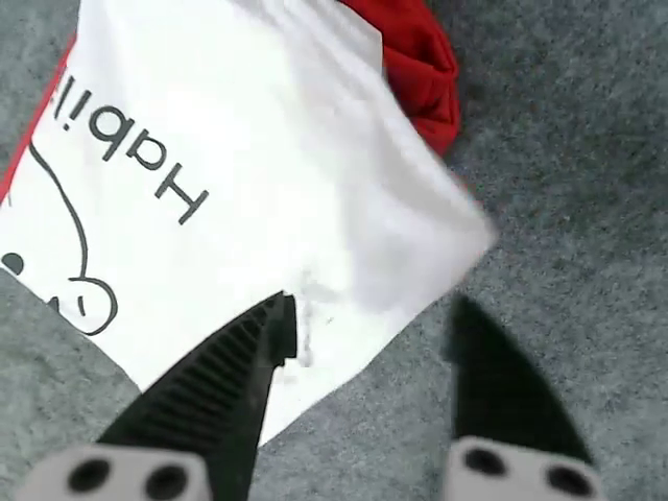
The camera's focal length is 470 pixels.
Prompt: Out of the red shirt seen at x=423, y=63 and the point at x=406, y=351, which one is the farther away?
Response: The point at x=406, y=351

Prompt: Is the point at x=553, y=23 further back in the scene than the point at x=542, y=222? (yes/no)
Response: No

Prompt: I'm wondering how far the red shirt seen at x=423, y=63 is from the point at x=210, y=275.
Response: 11.5 centimeters

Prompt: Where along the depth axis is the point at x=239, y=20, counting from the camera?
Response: 15.9 centimeters

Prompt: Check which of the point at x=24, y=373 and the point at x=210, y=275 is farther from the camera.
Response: The point at x=24, y=373

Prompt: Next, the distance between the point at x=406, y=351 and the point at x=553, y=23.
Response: 15.3 centimeters

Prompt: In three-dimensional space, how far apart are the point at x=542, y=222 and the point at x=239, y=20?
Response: 14.6 centimeters

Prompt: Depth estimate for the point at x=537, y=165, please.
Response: 19.6 centimeters

